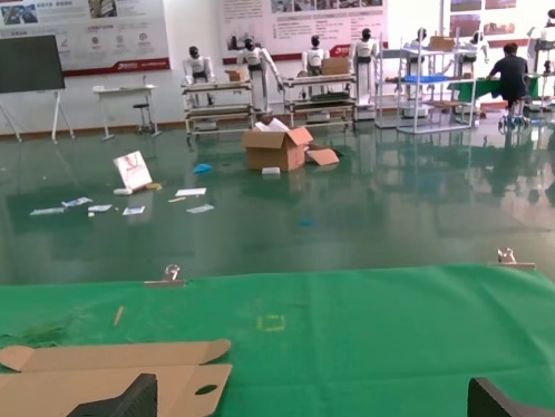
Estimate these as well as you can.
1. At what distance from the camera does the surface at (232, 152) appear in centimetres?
~562 cm
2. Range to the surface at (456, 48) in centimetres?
~592 cm
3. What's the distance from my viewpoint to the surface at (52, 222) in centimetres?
~353 cm
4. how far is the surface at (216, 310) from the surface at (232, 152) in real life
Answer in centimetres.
~505 cm
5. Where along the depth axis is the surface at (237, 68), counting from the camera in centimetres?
~632 cm
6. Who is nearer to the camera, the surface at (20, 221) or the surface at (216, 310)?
the surface at (216, 310)
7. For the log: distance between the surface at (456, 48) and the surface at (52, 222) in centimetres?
~543 cm
